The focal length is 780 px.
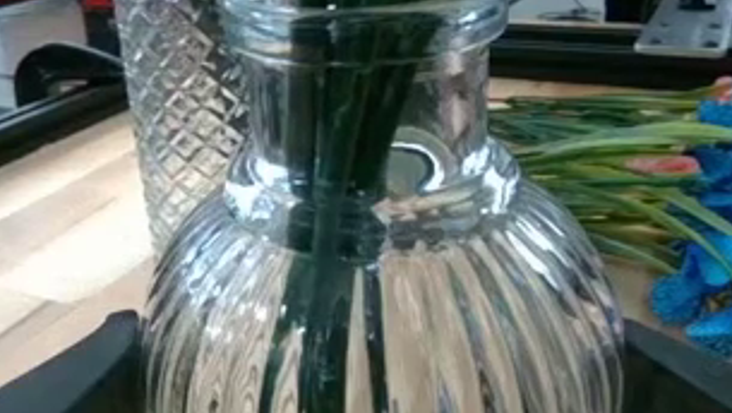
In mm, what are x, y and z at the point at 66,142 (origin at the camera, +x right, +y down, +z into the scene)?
(-168, -35, 421)

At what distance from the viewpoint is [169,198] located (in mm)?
265

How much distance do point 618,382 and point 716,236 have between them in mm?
164

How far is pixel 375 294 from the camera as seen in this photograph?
0.08 m

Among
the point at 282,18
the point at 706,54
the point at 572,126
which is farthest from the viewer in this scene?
the point at 706,54

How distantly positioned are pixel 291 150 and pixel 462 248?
22 millimetres

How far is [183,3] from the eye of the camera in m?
0.23

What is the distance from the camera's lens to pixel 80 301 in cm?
26.9

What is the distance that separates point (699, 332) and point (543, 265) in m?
0.15

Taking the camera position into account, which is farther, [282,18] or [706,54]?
[706,54]

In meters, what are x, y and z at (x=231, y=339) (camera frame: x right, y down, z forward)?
(-0.015, 0.015, 0.085)

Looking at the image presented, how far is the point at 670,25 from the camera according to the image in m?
0.52

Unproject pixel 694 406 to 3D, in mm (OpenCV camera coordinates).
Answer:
(34, 21, 84)

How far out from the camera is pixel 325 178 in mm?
85

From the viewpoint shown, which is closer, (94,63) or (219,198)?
(219,198)

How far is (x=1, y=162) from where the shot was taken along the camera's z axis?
1.288ft

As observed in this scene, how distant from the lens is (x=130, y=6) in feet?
0.79

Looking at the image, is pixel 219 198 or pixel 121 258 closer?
pixel 219 198

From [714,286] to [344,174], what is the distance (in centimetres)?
18.0

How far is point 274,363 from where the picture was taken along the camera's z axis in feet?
0.27

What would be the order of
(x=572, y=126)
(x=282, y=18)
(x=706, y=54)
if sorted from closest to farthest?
(x=282, y=18) → (x=572, y=126) → (x=706, y=54)

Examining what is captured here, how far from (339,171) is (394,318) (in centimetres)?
1.7
